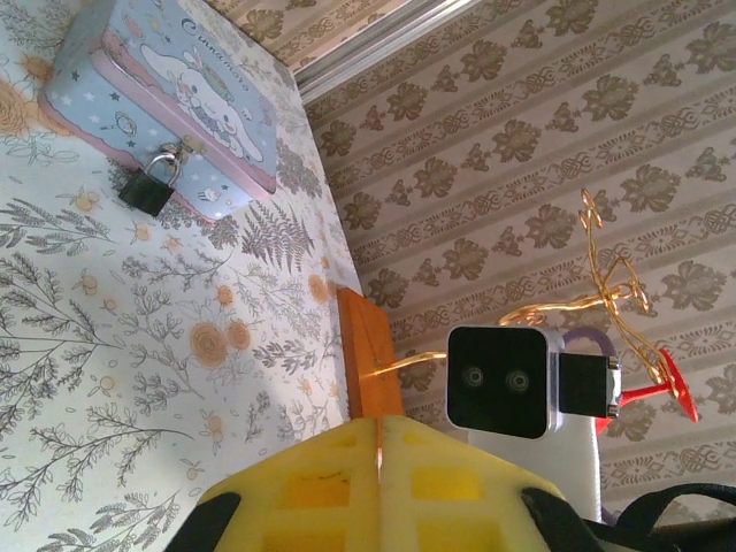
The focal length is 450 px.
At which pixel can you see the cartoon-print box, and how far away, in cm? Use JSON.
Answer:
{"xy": [173, 86], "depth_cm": 33.4}

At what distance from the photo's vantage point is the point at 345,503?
64mm

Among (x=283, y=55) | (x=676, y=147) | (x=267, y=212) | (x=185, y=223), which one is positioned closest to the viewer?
(x=185, y=223)

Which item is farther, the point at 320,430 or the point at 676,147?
the point at 676,147

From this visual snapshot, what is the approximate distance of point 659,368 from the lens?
0.44 meters

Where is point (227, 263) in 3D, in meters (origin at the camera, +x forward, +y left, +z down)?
(0.436, 0.141, -0.012)

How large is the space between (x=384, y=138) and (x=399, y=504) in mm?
746

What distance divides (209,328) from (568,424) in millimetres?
306

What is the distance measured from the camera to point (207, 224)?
43.1 cm

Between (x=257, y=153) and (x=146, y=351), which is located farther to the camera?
(x=257, y=153)

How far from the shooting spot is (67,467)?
0.25m

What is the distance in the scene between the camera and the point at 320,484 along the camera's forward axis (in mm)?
73

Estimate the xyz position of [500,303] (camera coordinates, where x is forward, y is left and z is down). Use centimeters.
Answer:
(67.7, -19.5, 4.0)

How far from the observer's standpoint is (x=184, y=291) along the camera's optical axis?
374 millimetres

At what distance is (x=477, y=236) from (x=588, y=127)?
8.59 inches

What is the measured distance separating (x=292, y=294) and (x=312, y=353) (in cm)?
7.1

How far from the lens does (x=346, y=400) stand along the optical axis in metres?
0.55

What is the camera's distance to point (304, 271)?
0.56 meters
